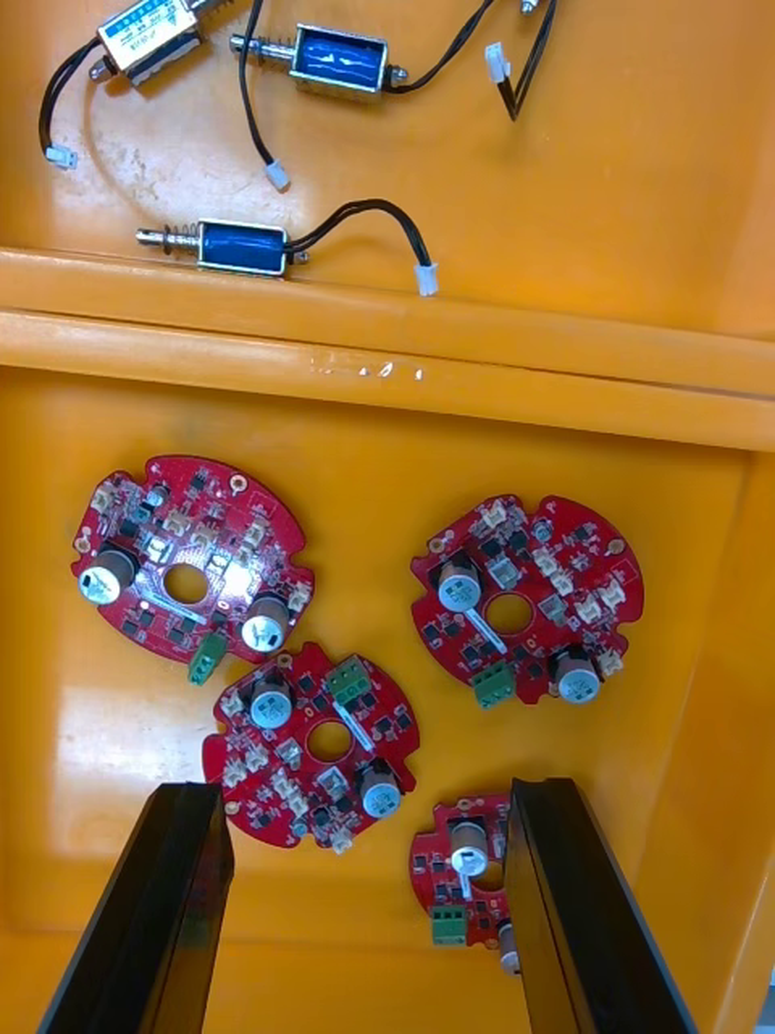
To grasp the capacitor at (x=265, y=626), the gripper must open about 0.6 inches.
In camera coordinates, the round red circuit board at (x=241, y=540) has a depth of 9.5 inches.
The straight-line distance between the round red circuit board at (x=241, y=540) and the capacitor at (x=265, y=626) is 1.3 inches.
